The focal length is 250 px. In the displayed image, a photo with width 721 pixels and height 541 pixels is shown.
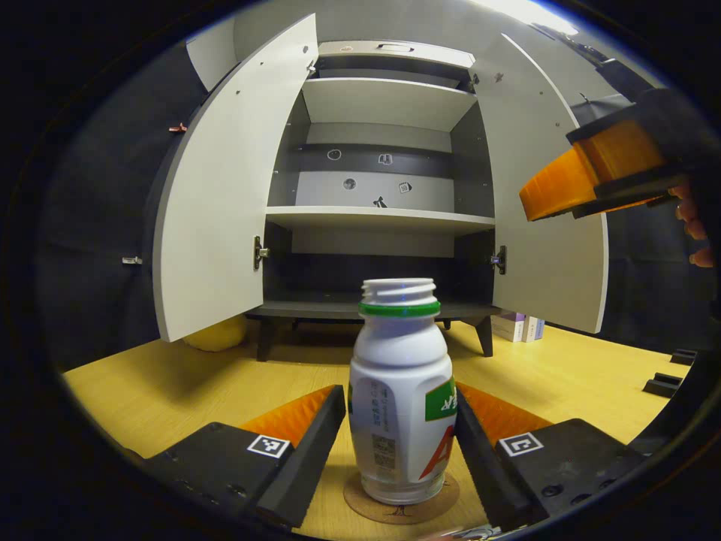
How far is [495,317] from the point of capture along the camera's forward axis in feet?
2.016

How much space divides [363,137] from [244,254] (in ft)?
2.032

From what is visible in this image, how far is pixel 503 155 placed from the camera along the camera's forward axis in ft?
1.243

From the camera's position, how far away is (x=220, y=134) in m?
0.220

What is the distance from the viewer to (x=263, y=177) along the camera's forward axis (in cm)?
38.9

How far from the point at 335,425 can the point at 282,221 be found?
46.5cm

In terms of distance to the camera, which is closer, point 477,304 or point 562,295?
point 562,295

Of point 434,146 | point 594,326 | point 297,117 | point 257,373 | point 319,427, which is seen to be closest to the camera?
point 319,427

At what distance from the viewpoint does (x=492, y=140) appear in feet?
1.345

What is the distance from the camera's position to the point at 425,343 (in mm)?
96

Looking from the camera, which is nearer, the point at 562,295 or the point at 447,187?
the point at 562,295

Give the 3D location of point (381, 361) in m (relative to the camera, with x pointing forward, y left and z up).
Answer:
(0.095, -0.008, -0.043)

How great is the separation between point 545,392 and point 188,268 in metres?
0.547

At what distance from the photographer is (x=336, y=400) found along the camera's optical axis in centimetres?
12.4

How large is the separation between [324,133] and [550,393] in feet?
3.263

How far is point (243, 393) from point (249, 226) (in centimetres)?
31.3

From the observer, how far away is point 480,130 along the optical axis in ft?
1.552

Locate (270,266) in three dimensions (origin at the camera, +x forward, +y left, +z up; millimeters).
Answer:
(490, 193, 10)

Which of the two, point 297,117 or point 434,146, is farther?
point 434,146

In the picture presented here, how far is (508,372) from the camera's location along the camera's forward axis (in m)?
0.363

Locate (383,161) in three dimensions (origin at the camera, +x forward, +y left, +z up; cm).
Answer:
(70.1, -6.3, 39.7)

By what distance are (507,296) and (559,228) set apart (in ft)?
0.613

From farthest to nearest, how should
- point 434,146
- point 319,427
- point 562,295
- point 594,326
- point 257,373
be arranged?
point 434,146
point 257,373
point 562,295
point 594,326
point 319,427
